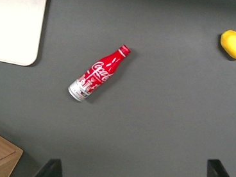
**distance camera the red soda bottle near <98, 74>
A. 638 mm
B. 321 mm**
A

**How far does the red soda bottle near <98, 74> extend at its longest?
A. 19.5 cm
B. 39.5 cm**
A

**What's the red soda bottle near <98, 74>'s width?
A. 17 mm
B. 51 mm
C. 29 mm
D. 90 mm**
B

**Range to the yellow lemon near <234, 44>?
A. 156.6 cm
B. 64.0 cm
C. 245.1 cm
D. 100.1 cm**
B

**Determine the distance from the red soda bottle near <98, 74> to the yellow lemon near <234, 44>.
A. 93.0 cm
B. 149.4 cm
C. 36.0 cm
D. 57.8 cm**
C

